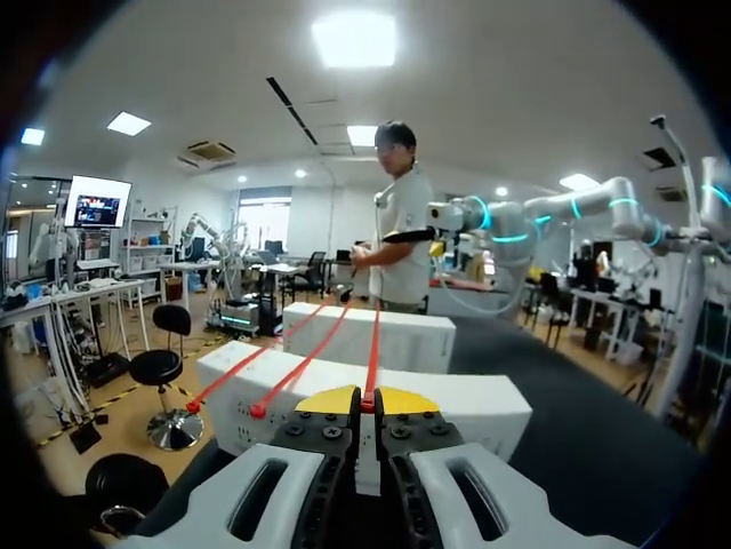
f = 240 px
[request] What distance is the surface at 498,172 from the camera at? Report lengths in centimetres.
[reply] 363.7 cm
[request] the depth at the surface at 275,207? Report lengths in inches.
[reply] 205.5 in
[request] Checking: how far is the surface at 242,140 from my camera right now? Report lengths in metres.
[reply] 2.815 m
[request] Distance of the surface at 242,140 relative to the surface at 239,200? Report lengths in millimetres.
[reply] 2792 mm
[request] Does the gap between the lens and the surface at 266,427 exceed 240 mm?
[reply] no
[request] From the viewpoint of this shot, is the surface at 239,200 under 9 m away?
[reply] yes
